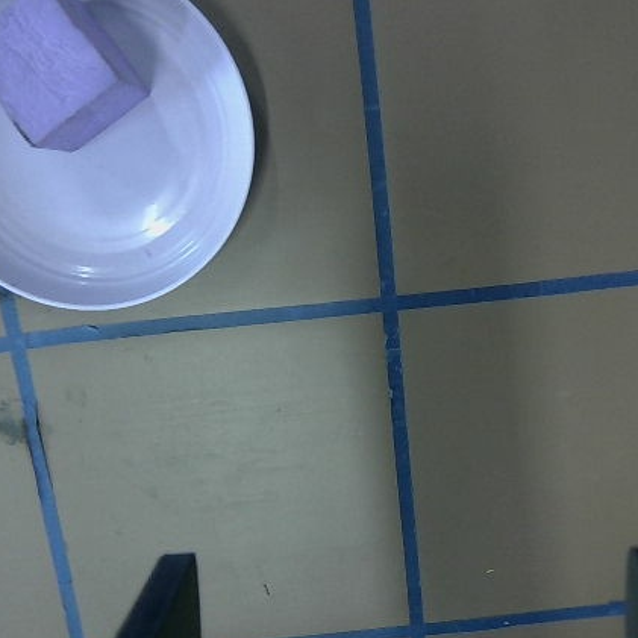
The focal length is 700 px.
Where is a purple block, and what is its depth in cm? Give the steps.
Location: (61, 78)
Opposite edges: (3, 106), (103, 30)
Size in pixels = √((103 - 3)² + (106 - 30)²) = 126 px
True size ≈ 6.9 cm
Depth = focal length × true size / size in pixels = 700 × 6.9 / 126 = 38.3 cm
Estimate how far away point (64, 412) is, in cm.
46.1
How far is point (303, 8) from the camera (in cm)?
41.4
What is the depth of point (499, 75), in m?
0.425
